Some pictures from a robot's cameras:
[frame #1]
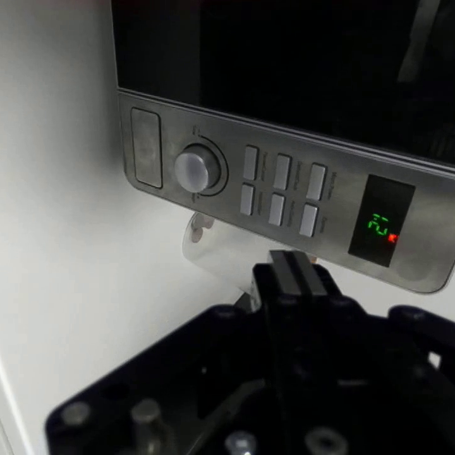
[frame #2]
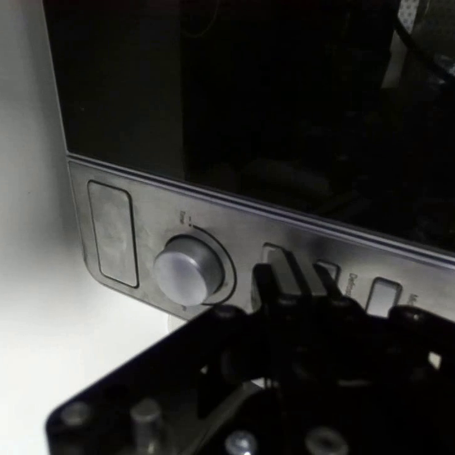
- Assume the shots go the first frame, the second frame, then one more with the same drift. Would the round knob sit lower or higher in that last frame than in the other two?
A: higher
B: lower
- B
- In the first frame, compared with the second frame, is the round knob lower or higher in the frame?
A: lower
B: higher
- B
